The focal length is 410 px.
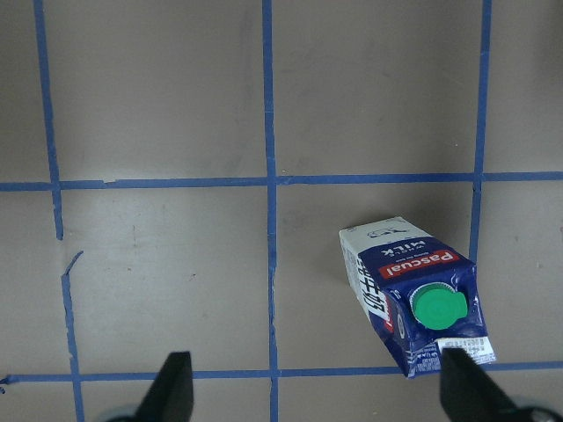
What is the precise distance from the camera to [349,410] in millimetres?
511

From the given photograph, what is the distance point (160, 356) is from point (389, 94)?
15.97 inches

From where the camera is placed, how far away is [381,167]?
0.461 m

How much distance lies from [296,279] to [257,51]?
0.259m

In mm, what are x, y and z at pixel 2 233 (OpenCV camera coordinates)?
(-322, 26, 467)

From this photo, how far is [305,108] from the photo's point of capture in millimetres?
449

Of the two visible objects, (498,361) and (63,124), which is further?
(498,361)

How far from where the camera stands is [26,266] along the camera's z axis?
18.66 inches

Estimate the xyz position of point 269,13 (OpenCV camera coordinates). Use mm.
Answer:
(-15, -209, 432)

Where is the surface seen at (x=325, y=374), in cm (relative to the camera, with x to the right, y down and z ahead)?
(5.1, 20.0, 50.2)

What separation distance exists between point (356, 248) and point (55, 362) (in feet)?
1.284

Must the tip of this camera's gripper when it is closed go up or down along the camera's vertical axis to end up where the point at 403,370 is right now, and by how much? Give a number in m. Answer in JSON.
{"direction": "down", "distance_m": 0.060}

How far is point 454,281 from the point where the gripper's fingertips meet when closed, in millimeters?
171

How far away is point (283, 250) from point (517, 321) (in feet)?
0.976

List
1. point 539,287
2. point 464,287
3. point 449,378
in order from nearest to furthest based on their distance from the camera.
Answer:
point 449,378, point 464,287, point 539,287

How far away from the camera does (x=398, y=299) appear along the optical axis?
292 mm

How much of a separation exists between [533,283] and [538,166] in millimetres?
139

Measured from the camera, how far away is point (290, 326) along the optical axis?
491mm

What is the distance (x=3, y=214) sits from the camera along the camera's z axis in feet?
1.520

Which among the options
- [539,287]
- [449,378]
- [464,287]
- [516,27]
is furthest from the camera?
[539,287]

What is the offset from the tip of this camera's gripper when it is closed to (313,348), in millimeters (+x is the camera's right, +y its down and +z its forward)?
(25, 109, 336)

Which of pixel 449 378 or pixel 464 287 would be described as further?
pixel 464 287

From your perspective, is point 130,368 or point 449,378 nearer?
point 449,378

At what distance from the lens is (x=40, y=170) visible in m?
0.456

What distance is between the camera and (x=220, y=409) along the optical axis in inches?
19.97

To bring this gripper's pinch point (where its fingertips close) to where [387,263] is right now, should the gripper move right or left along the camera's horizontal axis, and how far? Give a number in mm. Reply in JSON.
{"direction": "right", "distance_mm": 71}

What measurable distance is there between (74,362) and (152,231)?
19.3cm
